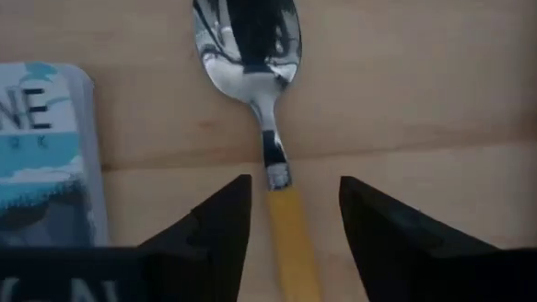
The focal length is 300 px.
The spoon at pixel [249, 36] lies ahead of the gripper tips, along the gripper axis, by 2.8 cm.
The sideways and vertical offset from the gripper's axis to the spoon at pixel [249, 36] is 1.9 cm left and 5.3 cm up.
